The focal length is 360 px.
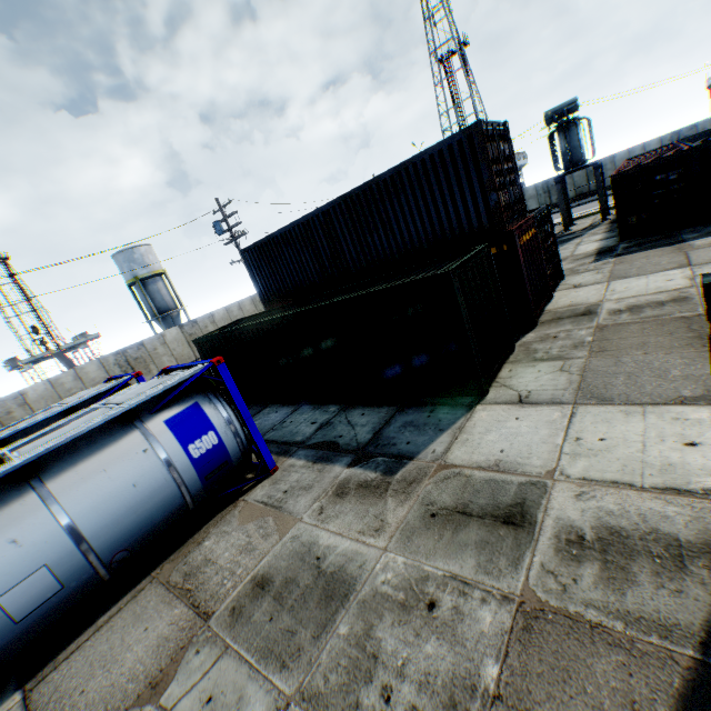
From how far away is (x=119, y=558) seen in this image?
6.17 metres

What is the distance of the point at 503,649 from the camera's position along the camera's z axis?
3549 millimetres

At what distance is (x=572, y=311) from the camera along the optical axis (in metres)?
10.9

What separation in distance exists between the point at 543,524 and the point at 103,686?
6.29 m

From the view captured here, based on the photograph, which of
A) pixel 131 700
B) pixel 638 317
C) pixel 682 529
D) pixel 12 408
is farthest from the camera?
pixel 12 408

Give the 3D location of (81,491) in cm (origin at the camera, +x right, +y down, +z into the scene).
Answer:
(-448, 223, 582)

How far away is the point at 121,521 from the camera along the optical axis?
612 centimetres

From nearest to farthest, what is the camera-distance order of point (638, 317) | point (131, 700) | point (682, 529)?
point (682, 529)
point (131, 700)
point (638, 317)

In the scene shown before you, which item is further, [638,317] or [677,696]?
[638,317]

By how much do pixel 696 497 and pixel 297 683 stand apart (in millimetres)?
5122

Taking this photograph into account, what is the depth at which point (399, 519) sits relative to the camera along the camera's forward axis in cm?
564

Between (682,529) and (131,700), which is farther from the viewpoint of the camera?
(131,700)

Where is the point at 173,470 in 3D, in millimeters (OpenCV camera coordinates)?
(-3479, 2202, 6809)

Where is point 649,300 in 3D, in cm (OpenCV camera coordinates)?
(801, -150, 969)

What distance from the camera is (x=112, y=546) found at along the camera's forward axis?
604 centimetres

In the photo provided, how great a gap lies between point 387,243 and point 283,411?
22.7 ft

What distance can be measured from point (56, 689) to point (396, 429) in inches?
268

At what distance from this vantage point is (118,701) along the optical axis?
452 cm

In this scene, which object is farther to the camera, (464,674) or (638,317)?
(638,317)

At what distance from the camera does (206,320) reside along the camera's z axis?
24.9 meters

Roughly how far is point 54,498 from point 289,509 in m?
3.77

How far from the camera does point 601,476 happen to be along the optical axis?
5020mm

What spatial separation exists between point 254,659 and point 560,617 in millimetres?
3581
